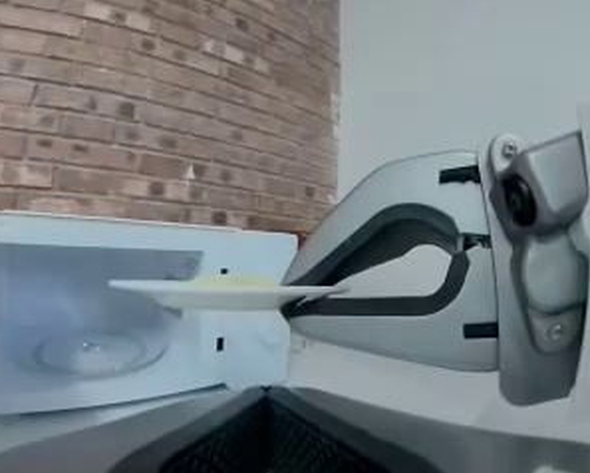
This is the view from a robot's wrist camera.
Where along the depth axis is the point at [287, 181], counting from the camera (cm)? Return JSON.
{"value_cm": 88.4}
The point at [167, 14] vs the point at [84, 20]: is the first one nearer the camera? Return JSON.
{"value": false}
Please tell me the depth of the point at [144, 163] as seen from the camera. I need it in cm. Return JSON.
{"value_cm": 62.2}
